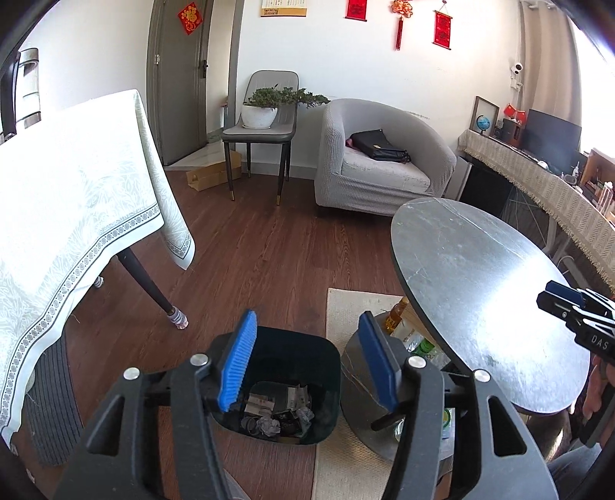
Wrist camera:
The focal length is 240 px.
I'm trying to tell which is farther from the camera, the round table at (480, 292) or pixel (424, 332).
pixel (424, 332)
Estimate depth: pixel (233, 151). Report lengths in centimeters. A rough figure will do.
166 centimeters
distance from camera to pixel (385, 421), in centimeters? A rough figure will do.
37 centimeters
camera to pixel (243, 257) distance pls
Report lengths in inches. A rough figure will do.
40 inches
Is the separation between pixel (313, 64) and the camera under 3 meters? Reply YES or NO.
YES
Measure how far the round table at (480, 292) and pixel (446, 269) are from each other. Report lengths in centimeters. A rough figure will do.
6 centimeters
